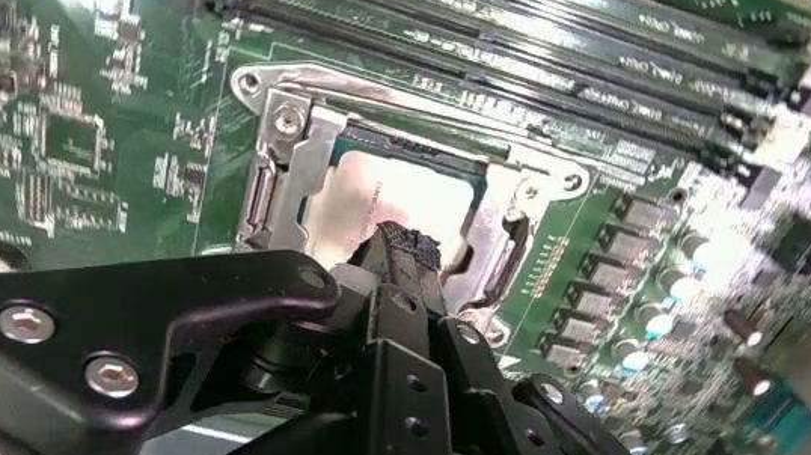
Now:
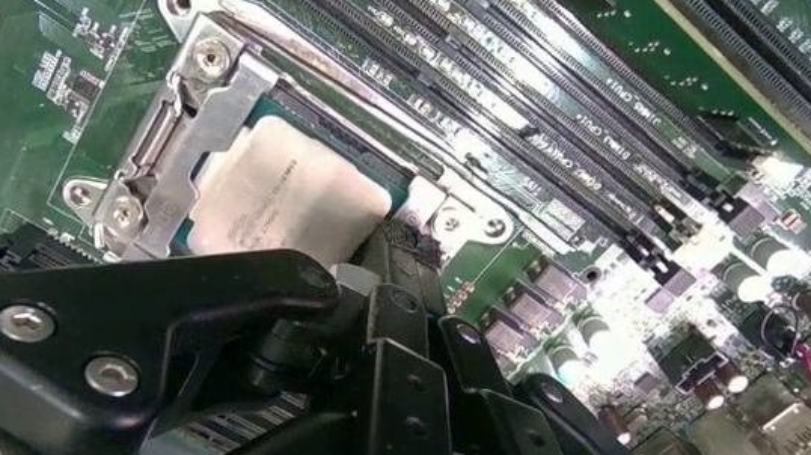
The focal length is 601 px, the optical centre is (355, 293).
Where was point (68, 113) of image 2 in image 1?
[186, 200]
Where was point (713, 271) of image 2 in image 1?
[801, 157]
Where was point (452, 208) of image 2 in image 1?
[528, 178]
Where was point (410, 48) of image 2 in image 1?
[451, 54]
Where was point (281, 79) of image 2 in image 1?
[349, 118]
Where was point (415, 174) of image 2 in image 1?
[486, 159]
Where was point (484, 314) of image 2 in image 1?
[584, 260]
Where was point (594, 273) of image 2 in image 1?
[680, 194]
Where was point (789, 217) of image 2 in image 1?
out of view
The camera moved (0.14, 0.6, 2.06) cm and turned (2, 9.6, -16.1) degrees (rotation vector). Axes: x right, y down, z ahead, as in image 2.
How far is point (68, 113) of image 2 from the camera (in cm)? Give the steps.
In image 1: (186, 200)
Lens distortion: small
With the camera's turn undone = (186, 200) rotated by (-2, -9.6, 16.1) degrees = (106, 156)
Parallax in y = 156 - 113 = 43 px
Pixels from centre = 156 - 293 = -137 px
Depth = (focal length × move down - pixels from centre × move ahead) / parallax = (601 × 0.6 - (-137) × 2.06) / 43 = (360.6 - (-282.22)) / 43 = 642.82 / 43 = 14.9 cm
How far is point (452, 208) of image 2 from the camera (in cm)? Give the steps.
In image 1: (528, 178)
Lens distortion: small
With the camera's turn undone = (528, 178) rotated by (-2, -9.6, 16.1) degrees = (445, 240)
Parallax in y = 240 - 208 = 32 px
Pixels from centre = 240 - 293 = -53 px
Depth = (focal length × move down - pixels from centre × move ahead) / parallax = (601 × 0.6 - (-53) × 2.06) / 32 = (360.6 - (-109.18)) / 32 = 469.78 / 32 = 14.7 cm
